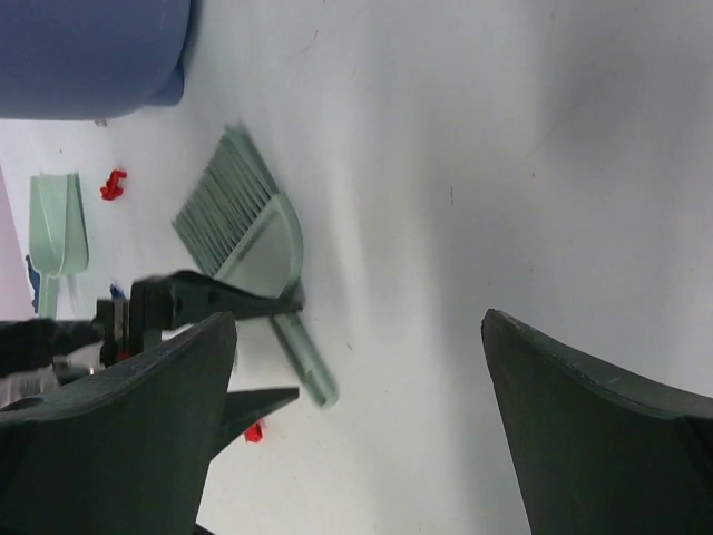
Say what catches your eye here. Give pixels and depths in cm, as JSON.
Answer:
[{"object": "mint brush", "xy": [240, 229], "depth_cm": 32.2}]

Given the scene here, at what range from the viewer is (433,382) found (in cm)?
23.7

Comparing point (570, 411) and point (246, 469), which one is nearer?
point (570, 411)

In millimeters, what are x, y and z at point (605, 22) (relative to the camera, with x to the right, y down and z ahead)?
(90, -92, 160)

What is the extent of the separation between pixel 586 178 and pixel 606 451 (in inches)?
5.06

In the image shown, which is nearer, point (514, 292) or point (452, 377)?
point (514, 292)

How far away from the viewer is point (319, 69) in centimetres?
25.0

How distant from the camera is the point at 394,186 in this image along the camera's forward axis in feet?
0.759

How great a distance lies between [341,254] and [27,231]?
26.33 inches

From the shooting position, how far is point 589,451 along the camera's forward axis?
0.262 feet

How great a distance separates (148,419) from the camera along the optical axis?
9.0 cm

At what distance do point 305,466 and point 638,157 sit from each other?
28.9 centimetres

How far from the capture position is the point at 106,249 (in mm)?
495

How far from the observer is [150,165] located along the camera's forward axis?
395 millimetres

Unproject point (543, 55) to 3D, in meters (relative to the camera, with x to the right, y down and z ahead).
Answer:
(0.074, -0.087, 0.175)

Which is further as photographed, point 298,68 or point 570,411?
point 298,68

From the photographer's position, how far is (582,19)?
6.47 inches

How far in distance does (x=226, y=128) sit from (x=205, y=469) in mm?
255
